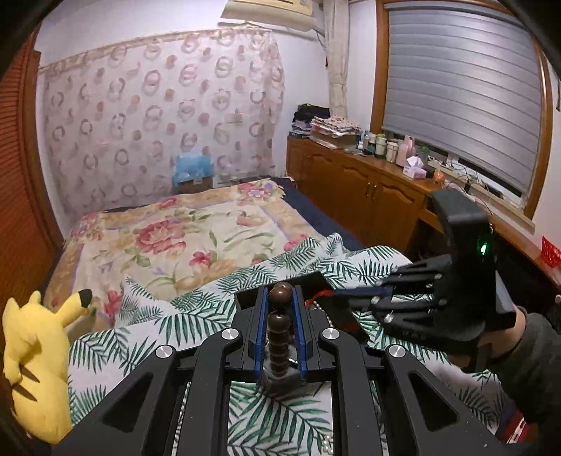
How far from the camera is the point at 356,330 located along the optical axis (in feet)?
0.78

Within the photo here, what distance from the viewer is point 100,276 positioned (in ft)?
2.10

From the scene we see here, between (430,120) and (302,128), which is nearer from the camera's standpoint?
(430,120)

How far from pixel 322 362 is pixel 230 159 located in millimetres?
2068

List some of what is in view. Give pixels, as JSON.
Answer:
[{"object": "bracelet", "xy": [278, 328]}, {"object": "red cord", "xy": [326, 293]}]

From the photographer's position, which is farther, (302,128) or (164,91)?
(302,128)

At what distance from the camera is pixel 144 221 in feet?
3.32

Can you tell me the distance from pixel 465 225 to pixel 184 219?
114.2 centimetres

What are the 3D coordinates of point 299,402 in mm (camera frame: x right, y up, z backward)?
(23, -193, -200)

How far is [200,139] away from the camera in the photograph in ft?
5.60

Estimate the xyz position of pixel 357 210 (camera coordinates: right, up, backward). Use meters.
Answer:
(0.580, 0.209, -1.539)

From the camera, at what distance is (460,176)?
3.456ft

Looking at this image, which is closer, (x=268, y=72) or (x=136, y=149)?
(x=136, y=149)

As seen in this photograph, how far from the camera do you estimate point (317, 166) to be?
5.932 ft

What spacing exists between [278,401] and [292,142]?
218.7 cm

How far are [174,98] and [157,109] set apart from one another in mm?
170

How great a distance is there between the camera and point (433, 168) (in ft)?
3.96

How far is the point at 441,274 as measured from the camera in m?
0.16
